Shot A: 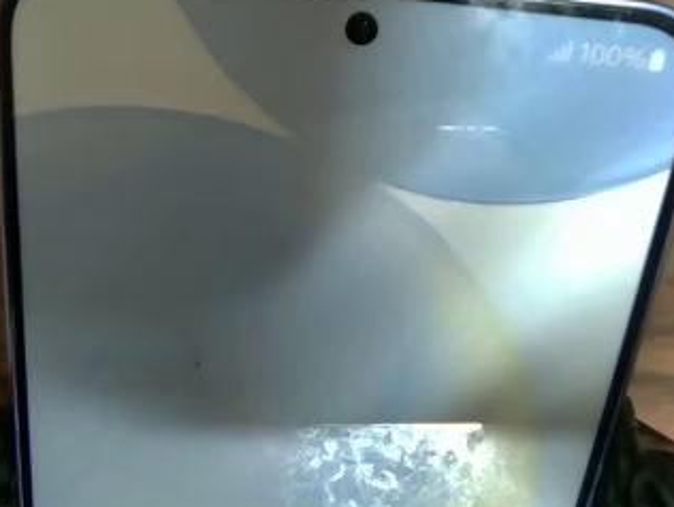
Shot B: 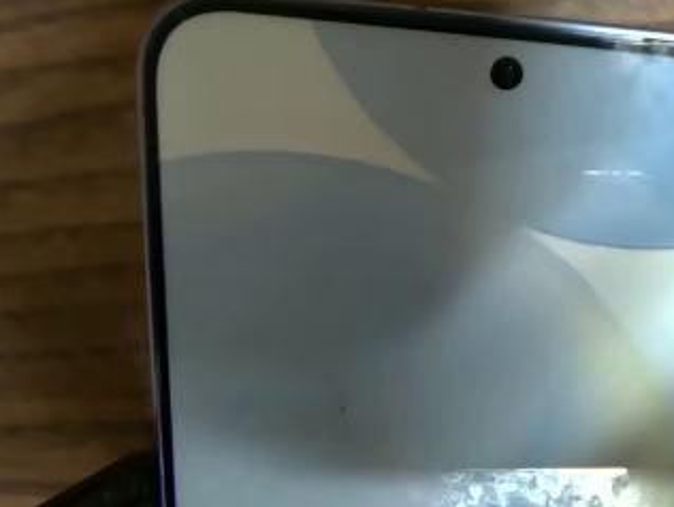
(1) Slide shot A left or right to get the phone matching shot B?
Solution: Right
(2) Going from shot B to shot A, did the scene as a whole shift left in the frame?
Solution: Yes
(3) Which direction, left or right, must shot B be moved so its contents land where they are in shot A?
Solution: Left
